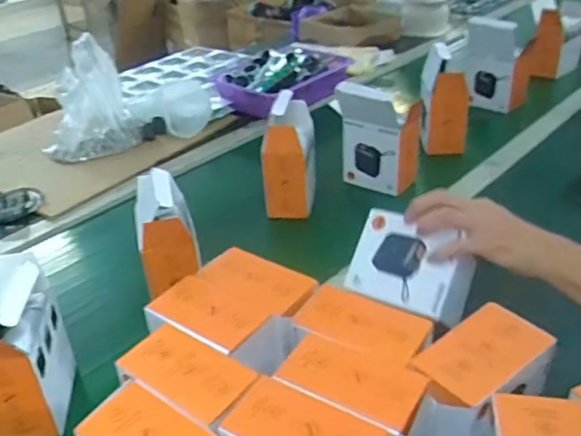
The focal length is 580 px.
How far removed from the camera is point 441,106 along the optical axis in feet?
3.392

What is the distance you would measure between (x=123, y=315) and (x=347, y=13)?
1.251 metres

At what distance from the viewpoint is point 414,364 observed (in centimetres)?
48.0

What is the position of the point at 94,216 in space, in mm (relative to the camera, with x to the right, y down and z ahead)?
(-311, -2, 911)

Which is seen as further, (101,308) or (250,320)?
(101,308)

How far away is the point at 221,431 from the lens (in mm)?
434

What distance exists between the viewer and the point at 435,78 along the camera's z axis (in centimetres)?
103.4

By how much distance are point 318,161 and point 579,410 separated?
60.5 cm

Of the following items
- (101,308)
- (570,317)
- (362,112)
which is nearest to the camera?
(570,317)

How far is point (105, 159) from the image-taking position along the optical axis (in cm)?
107.8

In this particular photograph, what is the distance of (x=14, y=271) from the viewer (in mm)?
558

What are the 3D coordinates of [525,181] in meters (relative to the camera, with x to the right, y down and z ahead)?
(0.385, -0.060, 0.981)

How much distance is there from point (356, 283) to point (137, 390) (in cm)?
27.4

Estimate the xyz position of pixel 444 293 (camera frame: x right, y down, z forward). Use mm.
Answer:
(157, 77, 603)

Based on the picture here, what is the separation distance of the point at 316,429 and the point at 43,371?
27.1 cm

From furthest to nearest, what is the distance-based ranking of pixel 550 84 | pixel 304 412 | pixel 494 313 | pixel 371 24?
pixel 371 24 > pixel 550 84 > pixel 494 313 > pixel 304 412

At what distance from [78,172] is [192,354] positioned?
2.142ft

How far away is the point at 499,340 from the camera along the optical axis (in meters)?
0.494

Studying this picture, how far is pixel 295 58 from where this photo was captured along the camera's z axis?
128.0 cm

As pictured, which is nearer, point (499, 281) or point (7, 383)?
point (7, 383)

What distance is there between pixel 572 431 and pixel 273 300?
26.1 centimetres

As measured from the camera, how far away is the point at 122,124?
116.0 centimetres

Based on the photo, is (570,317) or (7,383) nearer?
(7,383)
